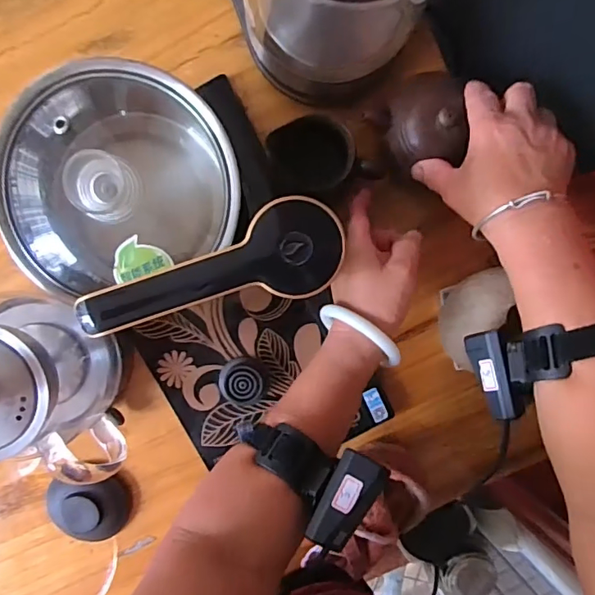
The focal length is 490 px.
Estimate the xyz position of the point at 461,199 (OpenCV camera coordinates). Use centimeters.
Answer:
(12.2, -6.9, 38.1)

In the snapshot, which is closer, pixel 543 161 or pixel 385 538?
pixel 543 161

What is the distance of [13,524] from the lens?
466 millimetres

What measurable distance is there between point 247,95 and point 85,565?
0.485 meters

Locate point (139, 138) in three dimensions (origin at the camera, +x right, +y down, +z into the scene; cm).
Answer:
(-12.5, -12.1, 40.1)

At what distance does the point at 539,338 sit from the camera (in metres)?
0.319

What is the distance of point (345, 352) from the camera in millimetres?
357

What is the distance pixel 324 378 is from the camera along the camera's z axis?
352mm

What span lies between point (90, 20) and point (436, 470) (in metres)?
0.518

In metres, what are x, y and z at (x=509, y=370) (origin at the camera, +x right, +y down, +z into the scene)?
(0.150, 0.055, 0.350)

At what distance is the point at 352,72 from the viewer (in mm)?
402

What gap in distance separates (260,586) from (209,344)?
0.220 m

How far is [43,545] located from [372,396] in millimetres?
368

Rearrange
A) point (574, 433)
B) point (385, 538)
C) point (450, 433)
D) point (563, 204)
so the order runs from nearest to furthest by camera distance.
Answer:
1. point (574, 433)
2. point (563, 204)
3. point (385, 538)
4. point (450, 433)

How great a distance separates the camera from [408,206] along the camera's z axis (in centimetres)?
47.2

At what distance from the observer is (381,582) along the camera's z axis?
97.1cm

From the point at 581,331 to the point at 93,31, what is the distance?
17.70 inches

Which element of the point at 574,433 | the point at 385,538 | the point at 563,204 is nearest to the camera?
the point at 574,433

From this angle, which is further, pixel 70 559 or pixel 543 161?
pixel 70 559

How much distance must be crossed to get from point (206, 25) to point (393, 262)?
0.894ft

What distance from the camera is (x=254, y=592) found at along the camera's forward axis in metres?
0.288

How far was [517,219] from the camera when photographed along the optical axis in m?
0.345
